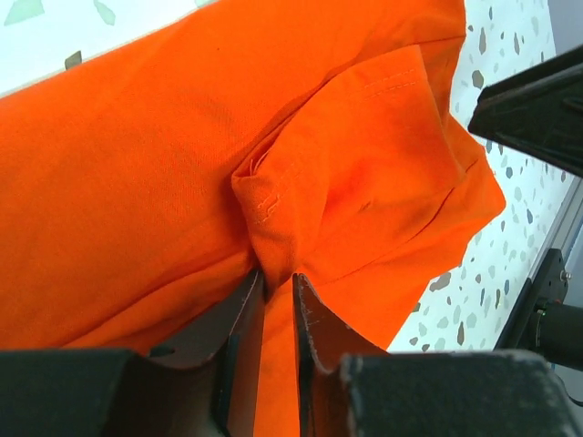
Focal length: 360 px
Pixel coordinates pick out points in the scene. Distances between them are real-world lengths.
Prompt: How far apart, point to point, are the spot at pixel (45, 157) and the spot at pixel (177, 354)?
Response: Somewhere around 8.1cm.

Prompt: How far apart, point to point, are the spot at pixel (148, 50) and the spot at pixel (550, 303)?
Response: Somewhere around 43.7cm.

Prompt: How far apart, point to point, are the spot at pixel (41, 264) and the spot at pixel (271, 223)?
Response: Somewhere around 7.6cm.

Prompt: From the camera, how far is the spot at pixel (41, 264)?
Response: Looks like 10.9cm.

